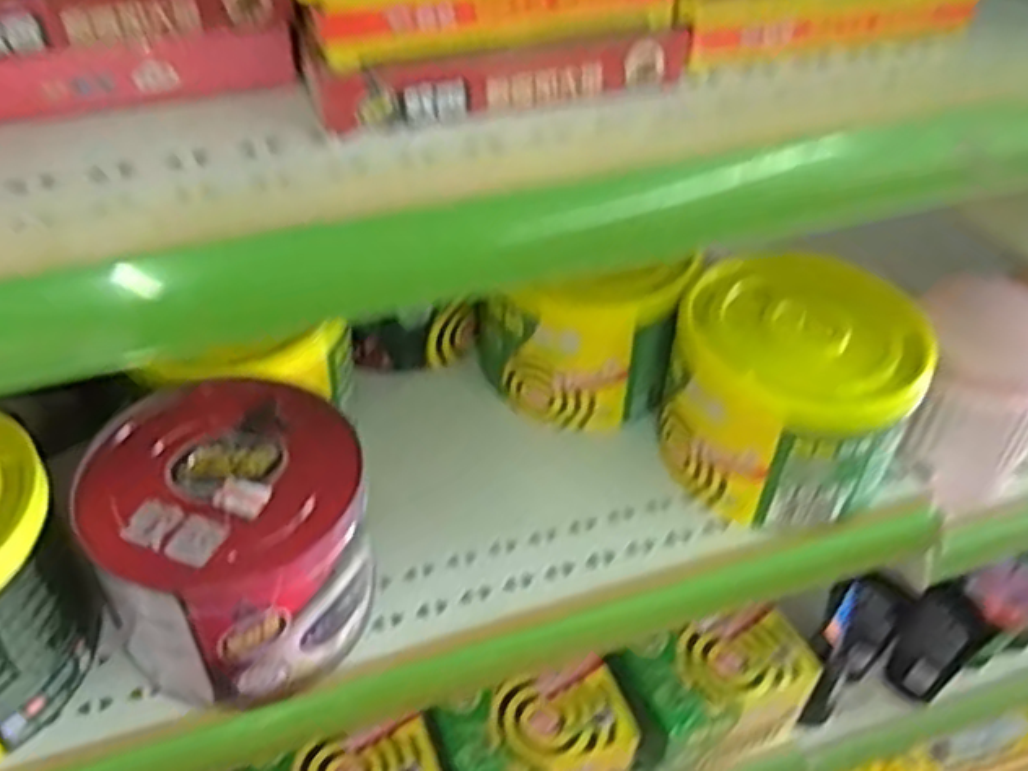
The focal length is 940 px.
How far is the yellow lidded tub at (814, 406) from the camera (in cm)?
55.4
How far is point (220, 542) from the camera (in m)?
0.428
